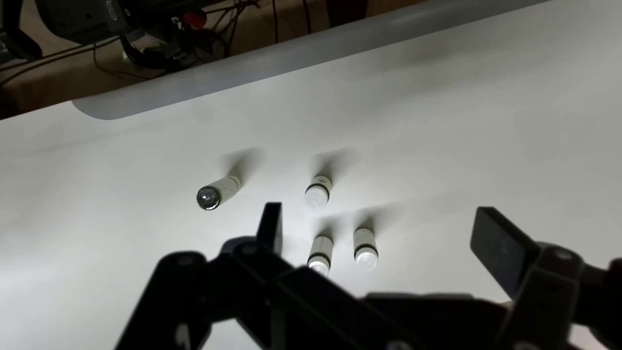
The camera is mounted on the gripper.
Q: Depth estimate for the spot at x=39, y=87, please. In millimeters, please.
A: I'd estimate 1197 mm.
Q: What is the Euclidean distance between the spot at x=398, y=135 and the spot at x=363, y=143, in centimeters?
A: approx 3.9 cm
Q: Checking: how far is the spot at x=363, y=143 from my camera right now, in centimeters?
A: About 39.4 cm.
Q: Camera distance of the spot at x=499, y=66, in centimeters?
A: Depth: 36.9 cm.
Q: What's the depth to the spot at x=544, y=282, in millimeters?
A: I'd estimate 93 mm.
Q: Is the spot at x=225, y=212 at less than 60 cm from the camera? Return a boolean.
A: True
